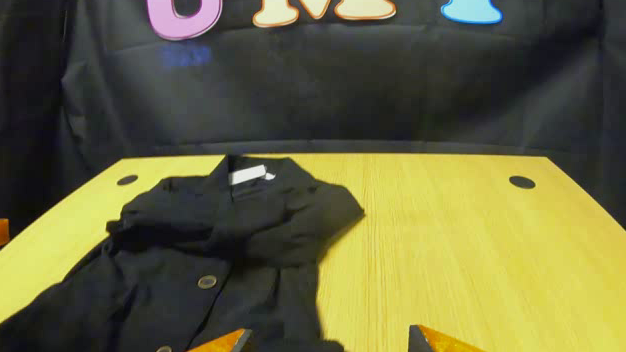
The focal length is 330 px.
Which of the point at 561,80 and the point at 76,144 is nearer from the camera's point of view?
the point at 561,80

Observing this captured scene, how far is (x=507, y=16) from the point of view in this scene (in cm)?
67.1

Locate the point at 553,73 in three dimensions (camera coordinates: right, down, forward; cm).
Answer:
(66.9, -36.1, 71.4)

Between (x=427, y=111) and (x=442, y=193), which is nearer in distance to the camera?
(x=442, y=193)

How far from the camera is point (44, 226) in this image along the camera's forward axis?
1.614 feet

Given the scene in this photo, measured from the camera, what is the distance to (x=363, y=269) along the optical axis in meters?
0.36

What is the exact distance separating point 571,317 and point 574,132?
825 mm

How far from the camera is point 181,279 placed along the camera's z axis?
35.4 centimetres

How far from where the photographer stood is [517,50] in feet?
2.34

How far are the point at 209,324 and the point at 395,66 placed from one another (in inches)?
30.79

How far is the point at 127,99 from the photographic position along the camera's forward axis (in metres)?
0.94

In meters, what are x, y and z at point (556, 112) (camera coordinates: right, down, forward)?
(0.707, -0.243, 0.765)

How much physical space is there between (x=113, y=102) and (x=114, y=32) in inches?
10.84

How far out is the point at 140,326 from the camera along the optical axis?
274mm

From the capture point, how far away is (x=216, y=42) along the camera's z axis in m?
0.83

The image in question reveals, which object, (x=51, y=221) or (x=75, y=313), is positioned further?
(x=51, y=221)

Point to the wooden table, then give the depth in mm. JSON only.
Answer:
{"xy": [491, 266], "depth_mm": 337}

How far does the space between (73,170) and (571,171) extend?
1.68 metres
